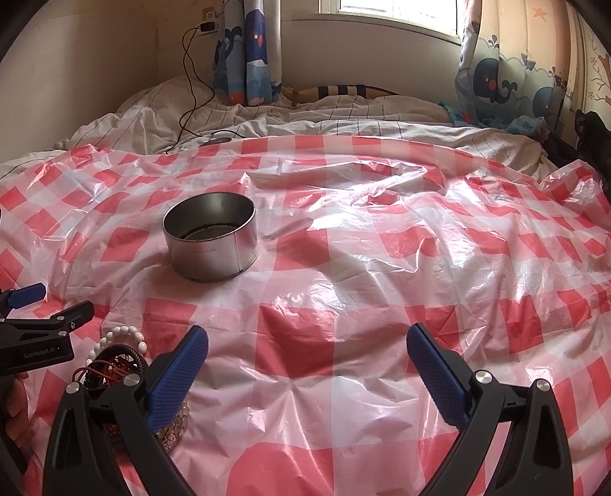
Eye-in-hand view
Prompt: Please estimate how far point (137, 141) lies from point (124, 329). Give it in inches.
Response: A straight line from point (137, 141) to point (124, 329) would be 24.6 in long.

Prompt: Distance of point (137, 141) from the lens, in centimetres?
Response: In this image, the depth of point (137, 141) is roughly 53.5 cm.

